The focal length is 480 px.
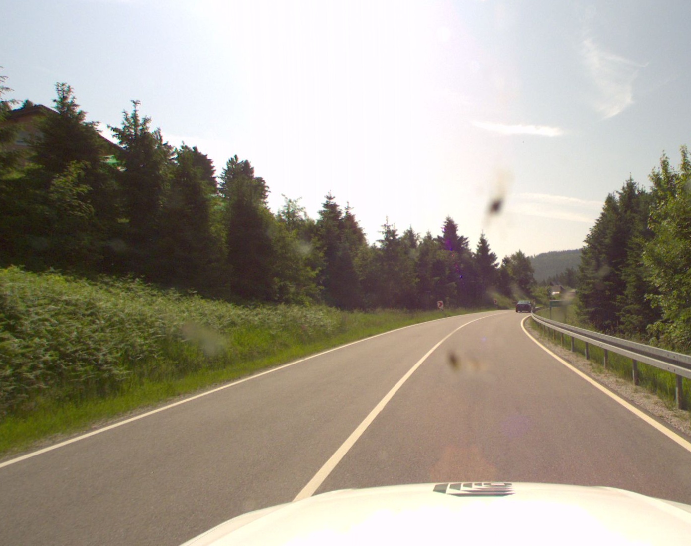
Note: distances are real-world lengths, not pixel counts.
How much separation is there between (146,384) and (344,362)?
4656mm

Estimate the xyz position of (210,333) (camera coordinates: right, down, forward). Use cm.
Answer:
(-375, 181, 1572)

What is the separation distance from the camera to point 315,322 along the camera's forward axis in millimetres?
23628

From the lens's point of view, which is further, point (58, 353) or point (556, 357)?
point (556, 357)

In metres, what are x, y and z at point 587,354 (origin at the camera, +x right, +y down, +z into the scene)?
(6.49, 2.15, 11.75)

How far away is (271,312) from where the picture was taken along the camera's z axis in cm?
2228

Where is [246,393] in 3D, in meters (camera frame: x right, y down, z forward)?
(-1.65, 2.13, 9.25)

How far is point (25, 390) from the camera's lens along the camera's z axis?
9.54m

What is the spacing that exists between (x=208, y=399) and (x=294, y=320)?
13551 millimetres

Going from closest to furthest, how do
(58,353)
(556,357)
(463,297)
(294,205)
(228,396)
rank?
(228,396) < (58,353) < (556,357) < (294,205) < (463,297)

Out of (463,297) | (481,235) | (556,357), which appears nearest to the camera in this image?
(556,357)

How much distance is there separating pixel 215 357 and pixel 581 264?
3396cm

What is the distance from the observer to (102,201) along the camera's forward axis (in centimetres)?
2273

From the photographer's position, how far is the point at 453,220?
7832 centimetres

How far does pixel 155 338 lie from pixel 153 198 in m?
11.3

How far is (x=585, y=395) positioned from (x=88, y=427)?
7.17 m

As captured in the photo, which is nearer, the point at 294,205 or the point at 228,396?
the point at 228,396

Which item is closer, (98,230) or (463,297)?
(98,230)

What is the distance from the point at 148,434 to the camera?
6.72m

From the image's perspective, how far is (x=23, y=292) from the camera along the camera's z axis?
1194 centimetres

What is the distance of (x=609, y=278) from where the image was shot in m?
32.5

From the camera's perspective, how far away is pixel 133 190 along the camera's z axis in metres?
22.7

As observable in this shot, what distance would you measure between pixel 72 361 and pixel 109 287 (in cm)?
728
